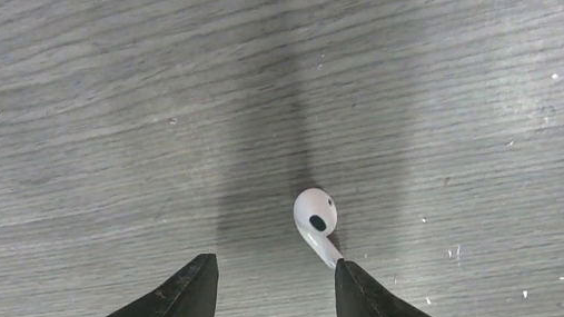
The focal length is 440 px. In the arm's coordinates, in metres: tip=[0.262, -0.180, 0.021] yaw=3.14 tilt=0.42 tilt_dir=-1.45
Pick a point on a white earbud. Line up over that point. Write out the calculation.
White earbud: at (314, 208)
Going straight down, the gripper lands at: (275, 251)
Gap right in the picture ≈ 0.012 m
Gap up in the picture ≈ 0.020 m
Picture right, in the arm's axes = (cos(yaw), sin(yaw)) = (cos(3.14), sin(3.14)) = (-1.000, 0.002)
Picture up, in the arm's axes = (-sin(yaw), cos(yaw)) = (-0.002, -1.000)
Move = gap right × picture right + gap up × picture up = 0.012 × (-1.000, 0.002) + 0.020 × (-0.002, -1.000) = (-0.012, -0.020) m
Target = tip + move = (0.262, -0.180) + (-0.012, -0.020) = (0.250, -0.200) m
Distance to move = √((-0.012)² + (-0.020)²) = 0.023 m
Lined up to begin with (within 0.02 m)? 0.023 ≥ 0.02, so no
